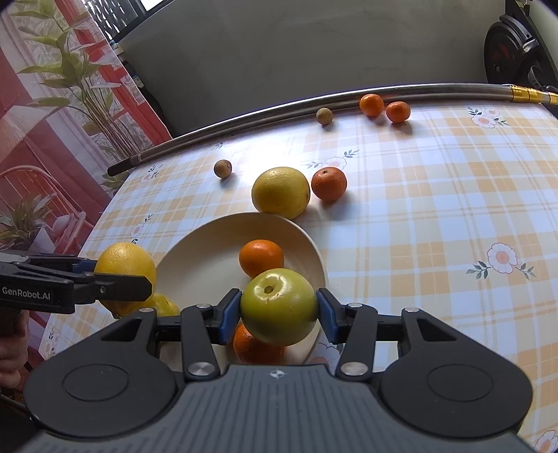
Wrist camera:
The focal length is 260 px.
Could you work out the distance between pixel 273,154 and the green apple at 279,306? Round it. About 29 cm.
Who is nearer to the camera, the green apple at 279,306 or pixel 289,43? The green apple at 279,306.
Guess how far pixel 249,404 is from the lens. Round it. About 5 cm.
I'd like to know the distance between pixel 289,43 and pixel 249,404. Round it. About 146 cm.
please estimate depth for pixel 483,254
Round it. About 17 cm.
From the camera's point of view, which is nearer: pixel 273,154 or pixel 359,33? Pixel 273,154.
